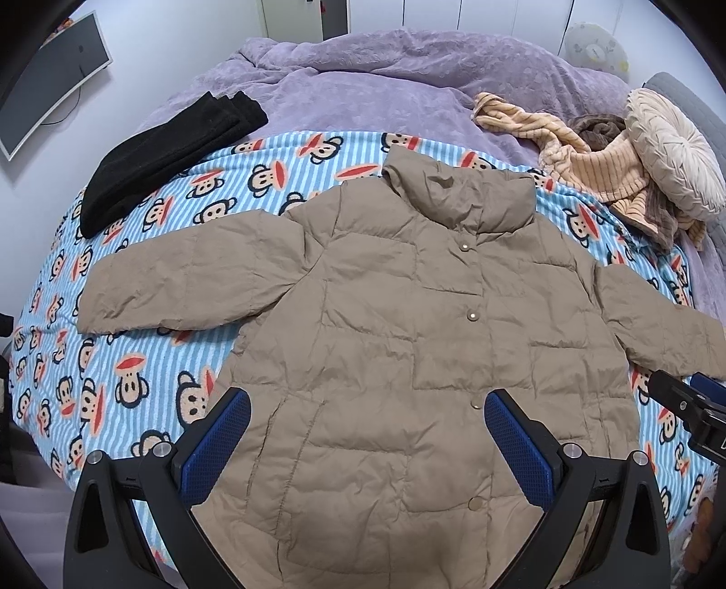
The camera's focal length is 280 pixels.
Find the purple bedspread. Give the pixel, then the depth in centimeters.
column 363, row 86, 57 cm
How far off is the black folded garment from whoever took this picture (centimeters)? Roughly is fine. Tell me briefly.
About 39 cm from the camera.
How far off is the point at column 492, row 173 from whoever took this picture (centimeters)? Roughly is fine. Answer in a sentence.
I'd say 38 cm.
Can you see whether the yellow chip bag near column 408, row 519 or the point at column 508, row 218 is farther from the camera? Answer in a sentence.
I can't spot any yellow chip bag.
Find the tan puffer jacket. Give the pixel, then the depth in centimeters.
column 399, row 345, 29 cm
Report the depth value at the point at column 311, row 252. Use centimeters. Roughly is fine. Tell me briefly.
33 cm from the camera.
